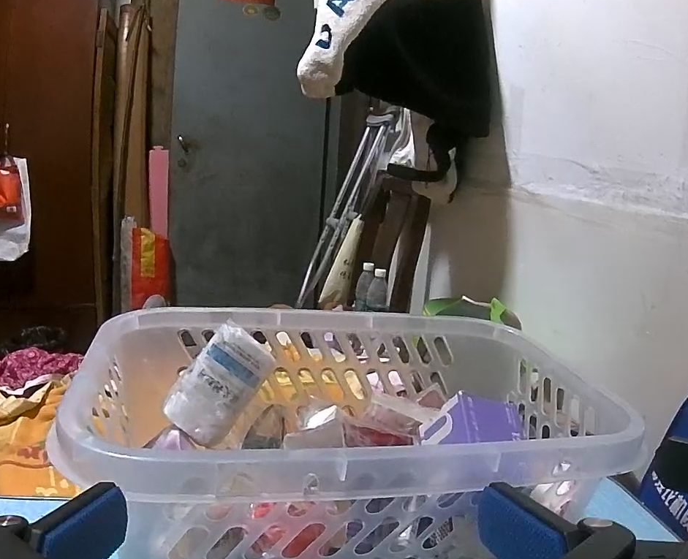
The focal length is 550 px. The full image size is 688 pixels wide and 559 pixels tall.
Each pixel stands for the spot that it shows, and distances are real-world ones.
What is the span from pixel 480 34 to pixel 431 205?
21.11 inches

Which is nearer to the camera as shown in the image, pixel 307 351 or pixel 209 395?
pixel 209 395

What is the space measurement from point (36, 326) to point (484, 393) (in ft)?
7.16

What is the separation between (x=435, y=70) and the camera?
1.21 meters

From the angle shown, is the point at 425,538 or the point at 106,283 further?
the point at 106,283

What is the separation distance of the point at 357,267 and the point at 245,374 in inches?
59.45

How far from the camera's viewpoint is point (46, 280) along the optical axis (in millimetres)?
2048

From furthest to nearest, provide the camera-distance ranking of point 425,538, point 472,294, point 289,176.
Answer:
1. point 289,176
2. point 472,294
3. point 425,538

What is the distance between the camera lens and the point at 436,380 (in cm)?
38.9

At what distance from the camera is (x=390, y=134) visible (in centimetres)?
167.1

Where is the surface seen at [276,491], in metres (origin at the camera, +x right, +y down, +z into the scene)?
(-0.024, 0.074, 0.181)

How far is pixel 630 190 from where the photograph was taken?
861 millimetres

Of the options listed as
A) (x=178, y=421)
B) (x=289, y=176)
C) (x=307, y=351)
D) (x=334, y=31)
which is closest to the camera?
(x=178, y=421)

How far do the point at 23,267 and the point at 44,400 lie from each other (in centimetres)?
134.4

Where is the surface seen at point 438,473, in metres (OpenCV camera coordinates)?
(0.037, 0.073, 0.196)

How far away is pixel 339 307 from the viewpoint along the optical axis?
5.930 ft

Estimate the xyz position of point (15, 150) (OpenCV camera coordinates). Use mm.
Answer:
(-1318, -579, 1901)

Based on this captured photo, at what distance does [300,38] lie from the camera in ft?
8.14

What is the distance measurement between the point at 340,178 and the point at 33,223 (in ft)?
4.74

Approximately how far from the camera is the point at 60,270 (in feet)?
6.76

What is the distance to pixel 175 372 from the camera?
34.0cm

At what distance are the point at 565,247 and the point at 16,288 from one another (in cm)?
206.4

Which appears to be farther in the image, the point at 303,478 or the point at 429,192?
the point at 429,192
